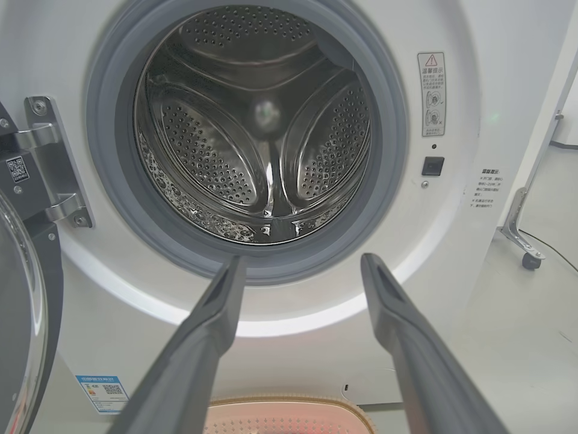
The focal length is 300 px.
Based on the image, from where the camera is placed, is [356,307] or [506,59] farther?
[356,307]

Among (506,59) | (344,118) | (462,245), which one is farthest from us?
(344,118)

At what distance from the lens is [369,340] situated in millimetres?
440

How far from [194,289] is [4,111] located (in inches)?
9.99

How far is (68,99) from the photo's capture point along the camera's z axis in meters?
0.285

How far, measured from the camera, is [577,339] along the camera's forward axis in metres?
0.675

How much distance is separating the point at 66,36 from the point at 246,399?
458 millimetres

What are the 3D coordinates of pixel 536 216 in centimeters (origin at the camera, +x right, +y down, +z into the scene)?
(109.0, -0.5, 122.4)

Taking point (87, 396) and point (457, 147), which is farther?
point (87, 396)

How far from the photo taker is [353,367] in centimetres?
47.5

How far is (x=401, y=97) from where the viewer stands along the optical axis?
0.904 feet

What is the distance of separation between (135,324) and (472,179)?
1.458 feet

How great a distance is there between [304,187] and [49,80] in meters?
0.495

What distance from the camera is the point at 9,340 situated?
20.4cm

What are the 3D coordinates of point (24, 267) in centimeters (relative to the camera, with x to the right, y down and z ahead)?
(-17.2, 3.3, 18.9)

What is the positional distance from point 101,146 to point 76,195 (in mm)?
62

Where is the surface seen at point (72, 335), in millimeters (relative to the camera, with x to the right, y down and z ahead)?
(-291, 160, 387)

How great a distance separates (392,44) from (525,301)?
907 millimetres

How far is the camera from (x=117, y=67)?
0.274 m

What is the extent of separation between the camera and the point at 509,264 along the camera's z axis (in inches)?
37.36

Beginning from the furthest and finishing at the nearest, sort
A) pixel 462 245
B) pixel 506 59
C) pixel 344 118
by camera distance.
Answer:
pixel 344 118
pixel 462 245
pixel 506 59

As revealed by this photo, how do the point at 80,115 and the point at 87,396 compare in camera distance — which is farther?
the point at 87,396

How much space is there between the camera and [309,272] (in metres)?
0.375
